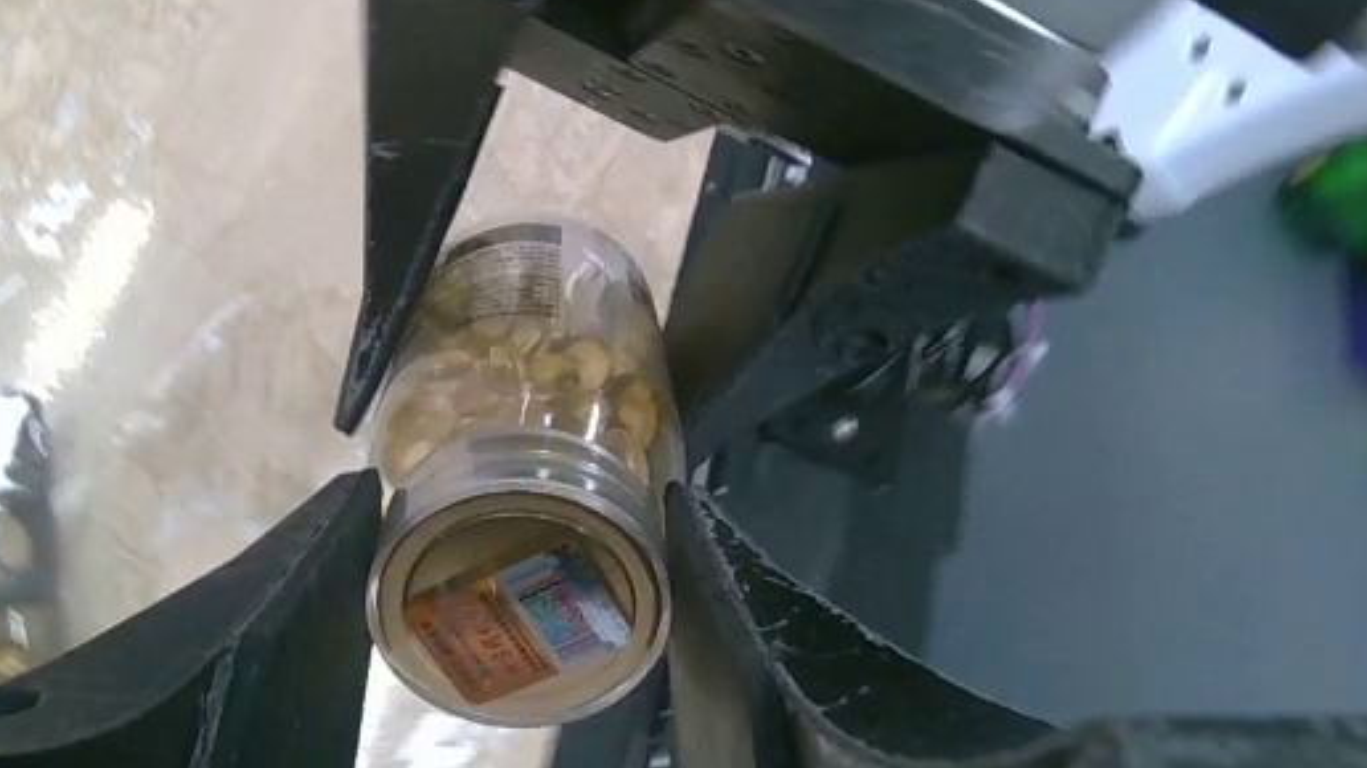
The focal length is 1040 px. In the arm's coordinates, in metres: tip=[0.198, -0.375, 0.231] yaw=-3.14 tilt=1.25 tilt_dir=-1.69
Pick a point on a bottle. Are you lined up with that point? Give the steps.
Bottle: at (528, 451)
Going straight down, the gripper lands at: (521, 504)
Gap right in the image ~ -0.005 m
Gap up in the image ~ 0.003 m
Image right, in the arm's axes = (cos(yaw), sin(yaw)) = (cos(-3.14), sin(-3.14)) = (-1.000, -0.002)
Image up, in the arm's axes = (-sin(yaw), cos(yaw)) = (0.002, -1.000)
Move = gap right * image right + gap up * image up = -0.005 * (-1.000, -0.002) + 0.003 * (0.002, -1.000) = (0.005, -0.003) m
Goal = tip + move = (0.198, -0.375) + (0.005, -0.003) = (0.203, -0.378) m
Distance to move = sqrt(0.005**2 + (-0.003)**2) = 0.006 m
Lined up (within 0.02 m)? 0.006 < 0.02, so yes
